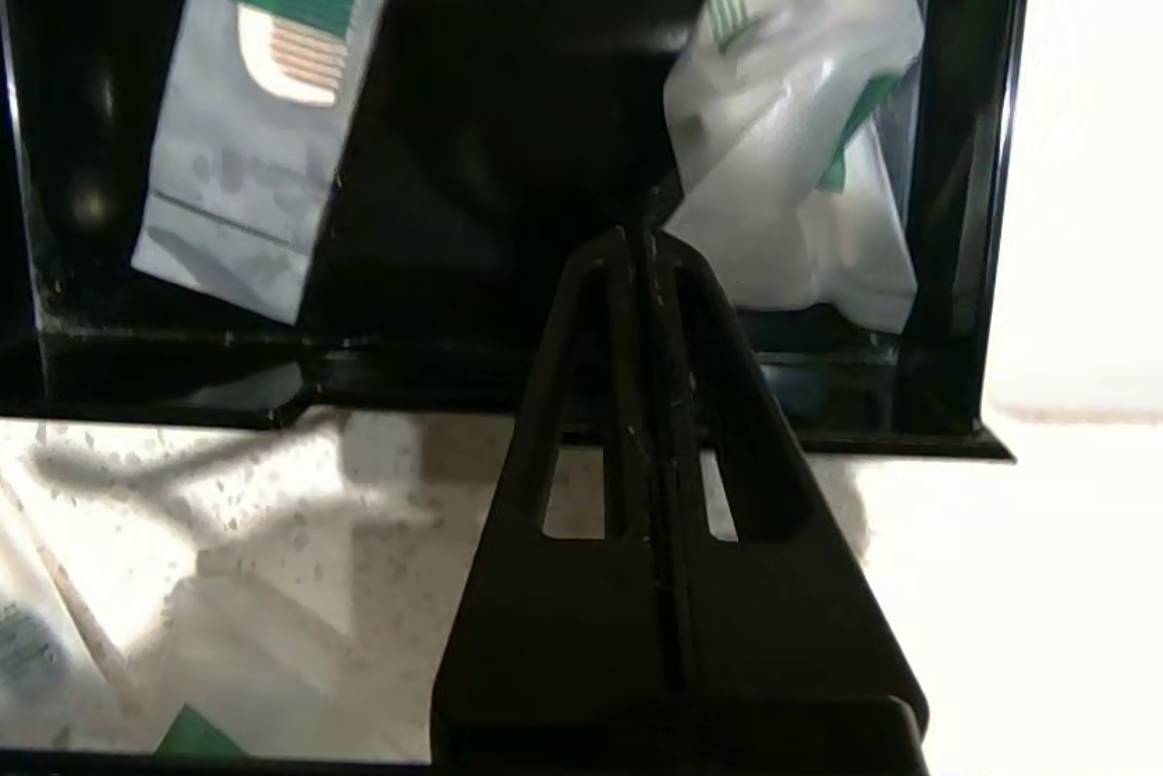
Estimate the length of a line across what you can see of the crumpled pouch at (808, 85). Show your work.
Physical size ≈ 4.2 cm
Opposite edges: (666, 81), (893, 88)
Size in pixels = √((893 - 666)² + (88 - 81)²) = 227 px
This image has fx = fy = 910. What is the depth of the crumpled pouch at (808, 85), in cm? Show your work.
Distance = focal length · physical size / size in pixels = 910 · 4.2 / 227 = 16.8 cm
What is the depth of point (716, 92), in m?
0.166
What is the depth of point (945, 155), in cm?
16.9
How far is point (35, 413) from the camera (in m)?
0.169
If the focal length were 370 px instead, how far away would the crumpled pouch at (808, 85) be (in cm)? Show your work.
Distance = focal length · physical size / size in pixels = 370 · 4.2 / 227 = 6.8 cm
